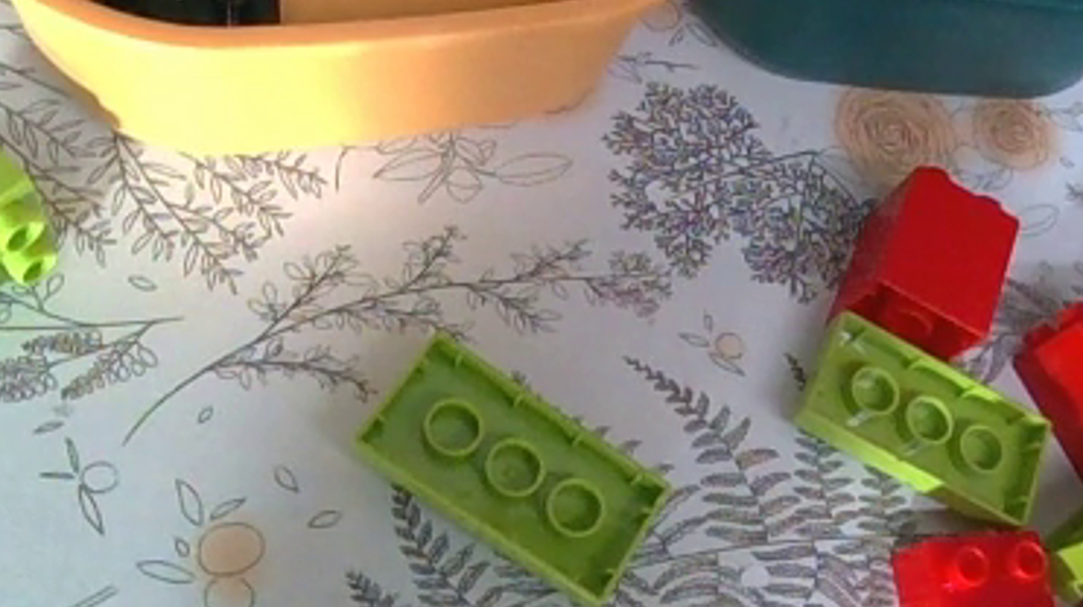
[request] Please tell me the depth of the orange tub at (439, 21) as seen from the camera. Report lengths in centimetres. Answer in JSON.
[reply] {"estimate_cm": 22.4}
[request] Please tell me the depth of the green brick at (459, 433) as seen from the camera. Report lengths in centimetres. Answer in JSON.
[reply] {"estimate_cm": 25.0}
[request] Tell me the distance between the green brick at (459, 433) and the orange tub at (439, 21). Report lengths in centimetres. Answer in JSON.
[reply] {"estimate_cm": 8.9}
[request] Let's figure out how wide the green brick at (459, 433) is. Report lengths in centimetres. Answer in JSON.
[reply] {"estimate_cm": 3.3}
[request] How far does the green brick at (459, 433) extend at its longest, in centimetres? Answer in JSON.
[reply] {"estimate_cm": 6.4}
